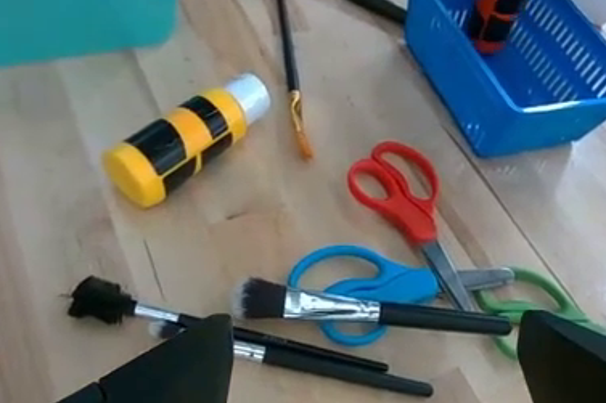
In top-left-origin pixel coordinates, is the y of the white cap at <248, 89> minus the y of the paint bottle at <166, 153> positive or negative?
negative

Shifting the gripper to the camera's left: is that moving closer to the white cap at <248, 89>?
yes

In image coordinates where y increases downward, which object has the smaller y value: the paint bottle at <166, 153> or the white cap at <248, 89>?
the white cap

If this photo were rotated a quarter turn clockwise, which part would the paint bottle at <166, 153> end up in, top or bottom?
top

